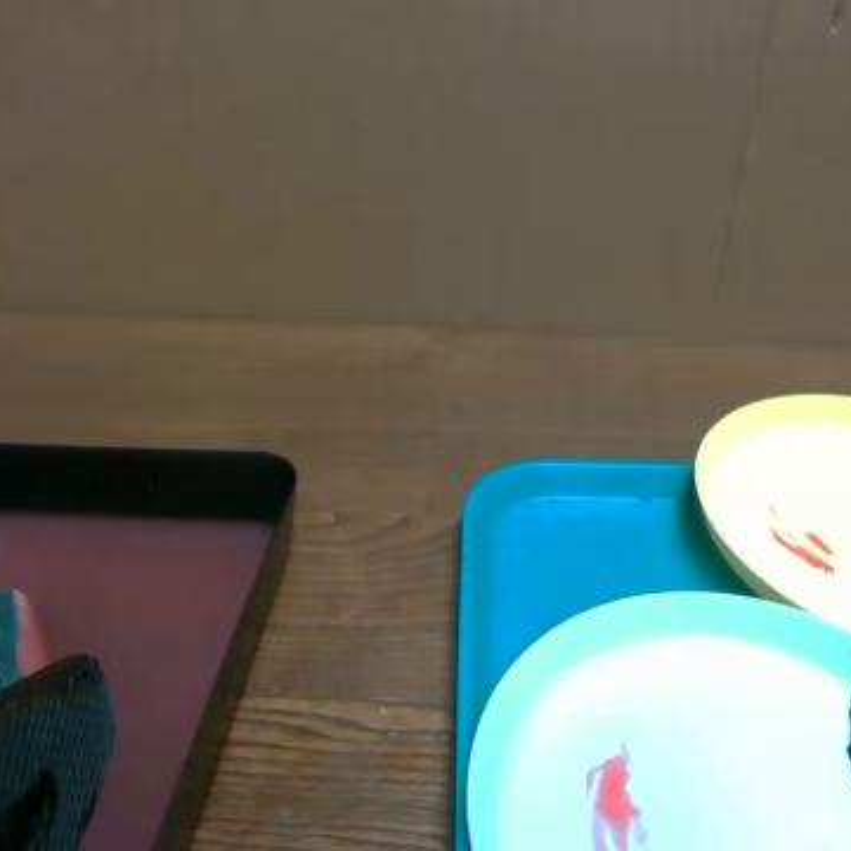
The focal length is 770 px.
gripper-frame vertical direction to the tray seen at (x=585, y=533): down
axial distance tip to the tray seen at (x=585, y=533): 10.2in
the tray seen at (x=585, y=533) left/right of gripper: right
